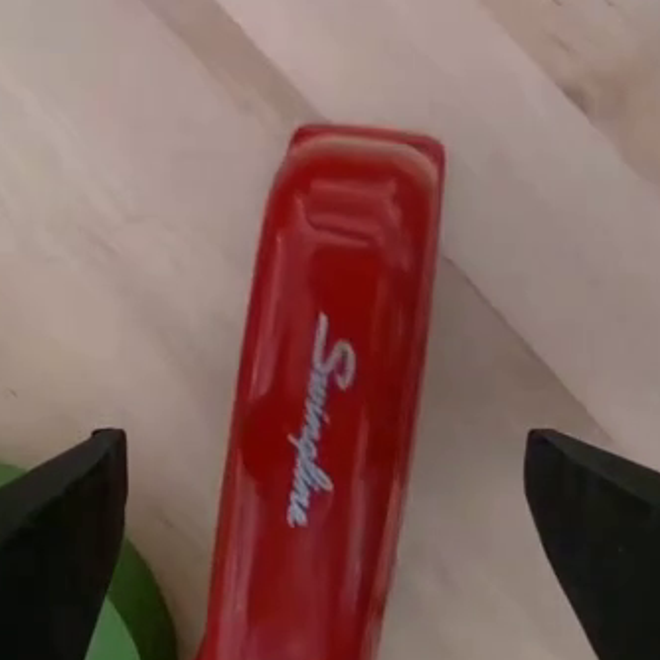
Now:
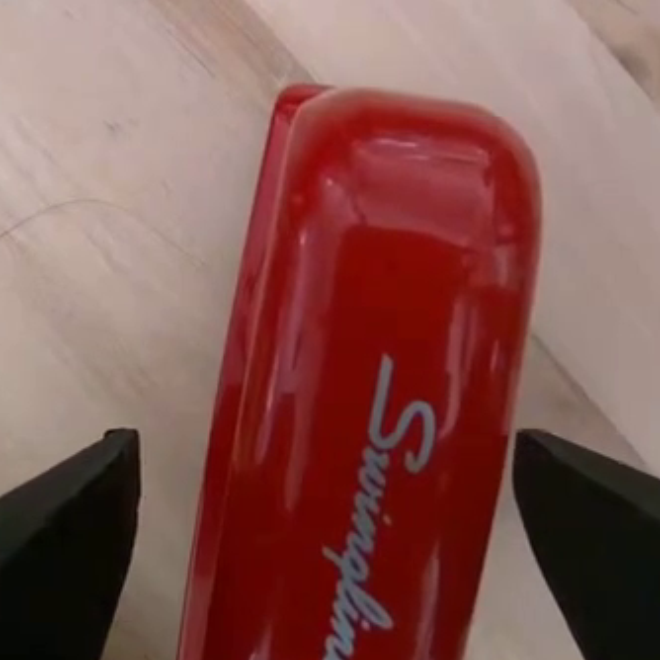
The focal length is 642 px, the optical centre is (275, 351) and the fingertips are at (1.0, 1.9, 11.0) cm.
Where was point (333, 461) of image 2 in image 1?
[293, 380]
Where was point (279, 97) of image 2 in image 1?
[295, 133]
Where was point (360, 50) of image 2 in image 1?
[362, 93]
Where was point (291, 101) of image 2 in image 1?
[300, 138]
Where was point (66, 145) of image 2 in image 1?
[141, 173]
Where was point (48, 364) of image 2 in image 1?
[129, 332]
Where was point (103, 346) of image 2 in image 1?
[167, 319]
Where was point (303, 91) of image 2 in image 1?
[309, 131]
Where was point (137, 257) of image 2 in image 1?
[189, 255]
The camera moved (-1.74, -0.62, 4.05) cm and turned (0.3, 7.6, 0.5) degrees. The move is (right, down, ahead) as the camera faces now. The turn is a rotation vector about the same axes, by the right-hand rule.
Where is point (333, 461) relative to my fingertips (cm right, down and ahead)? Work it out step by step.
Match in image 1: (293, 380)
Lens distortion: small
Corrected for the turn = (293, 380) rotated by (-0.3, -7.6, -0.5) degrees = (208, 384)
Shift in x = 208 − 333 = -125 px
Pixels from centre = 208 − 275 = -67 px
Depth = (focal length × move right − pixels from centre × move ahead) ÷ shift = (642 × (-1.74) − (-67) × 4.05) ÷ (-125) = (-1117.08 − (-271.35)) ÷ (-125) = -845.73 ÷ (-125) = 6.8 cm
Right of the camera = (x − centre x) × depth ÷ focal length = (333 − 275) × 6.8 ÷ 642 = 0.6 cm
Down from the camera = (y − centre y) × depth ÷ focal length = (461 − 351) × 6.8 ÷ 642 = 1.2 cm
Offset = (right, down, depth) − fingertips = (0.6, 1.2, 6.8) − (1.0, 1.9, 11.0) = (-0.4, -0.7, -4.2) cm
Between the fingers? no
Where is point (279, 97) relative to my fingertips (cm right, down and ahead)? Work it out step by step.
Match in image 1: (295, 133)
Lens distortion: small
Corrected for the turn = (295, 133) rotated by (-0.3, -7.6, -0.5) degrees = (208, 136)
Shift in x = 208 − 279 = -71 px
Pixels from centre = 208 − 275 = -67 px
Depth = (focal length × move right − pixels from centre × move ahead) ÷ shift = (642 × (-1.74) − (-67) × 4.05) ÷ (-71) = (-1117.08 − (-271.35)) ÷ (-71) = -845.73 ÷ (-71) = 11.9 cm
Right of the camera = (x − centre x) × depth ÷ focal length = (279 − 275) × 11.9 ÷ 642 = 0.1 cm
Down from the camera = (y − centre y) × depth ÷ focal length = (97 − 351) × 11.9 ÷ 642 = -4.7 cm
Offset = (right, down, depth) − fingertips = (0.1, -4.7, 11.9) − (1.0, 1.9, 11.0) = (-0.9, -6.6, 0.9) cm
Between the fingers? no
